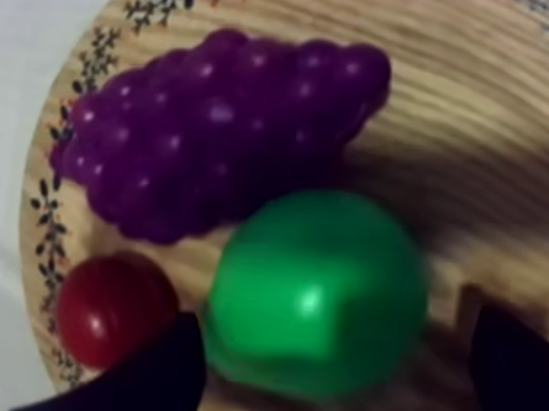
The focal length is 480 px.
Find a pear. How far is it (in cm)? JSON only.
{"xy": [315, 294], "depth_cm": 12.5}
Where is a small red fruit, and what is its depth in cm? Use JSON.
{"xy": [114, 310], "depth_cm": 17.3}
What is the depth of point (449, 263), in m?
0.179
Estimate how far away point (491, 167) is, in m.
0.170
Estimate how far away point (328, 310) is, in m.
0.125
